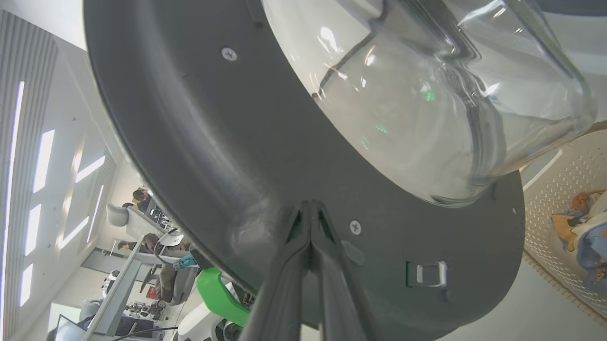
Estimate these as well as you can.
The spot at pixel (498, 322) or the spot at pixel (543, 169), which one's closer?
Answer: spot at pixel (543, 169)
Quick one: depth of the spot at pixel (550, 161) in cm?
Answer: 35.2
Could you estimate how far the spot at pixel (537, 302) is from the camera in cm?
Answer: 38.1
